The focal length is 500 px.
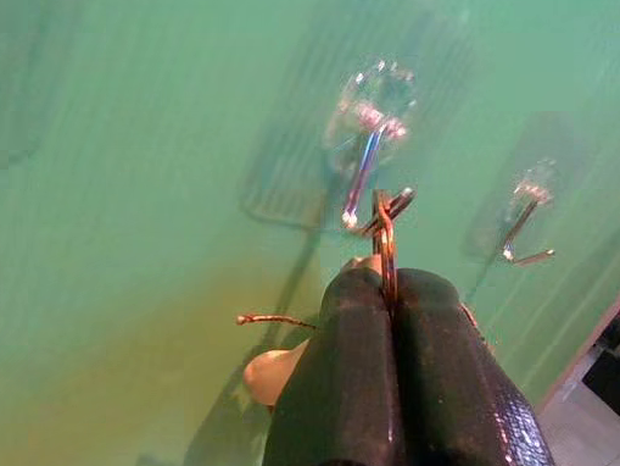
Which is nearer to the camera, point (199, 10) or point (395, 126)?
point (199, 10)

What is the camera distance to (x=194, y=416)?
0.385ft

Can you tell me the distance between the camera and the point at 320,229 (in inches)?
4.47

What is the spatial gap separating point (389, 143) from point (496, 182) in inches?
2.00

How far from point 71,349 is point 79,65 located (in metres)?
0.051

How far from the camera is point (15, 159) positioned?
7.5 centimetres

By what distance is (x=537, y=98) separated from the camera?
0.136 metres

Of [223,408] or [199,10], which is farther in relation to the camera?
[223,408]

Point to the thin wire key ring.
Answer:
[384,237]

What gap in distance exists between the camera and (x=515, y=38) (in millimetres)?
118

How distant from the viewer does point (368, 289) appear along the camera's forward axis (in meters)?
0.091

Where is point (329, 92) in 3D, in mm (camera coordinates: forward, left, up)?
(98, -4, 27)

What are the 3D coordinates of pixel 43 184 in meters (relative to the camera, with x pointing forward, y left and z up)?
(0.078, 0.041, 0.007)

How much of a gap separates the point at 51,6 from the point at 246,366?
0.269 ft

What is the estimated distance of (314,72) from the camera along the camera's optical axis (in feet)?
0.309

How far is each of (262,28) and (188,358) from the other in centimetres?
6.8

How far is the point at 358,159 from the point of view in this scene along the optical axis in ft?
0.357
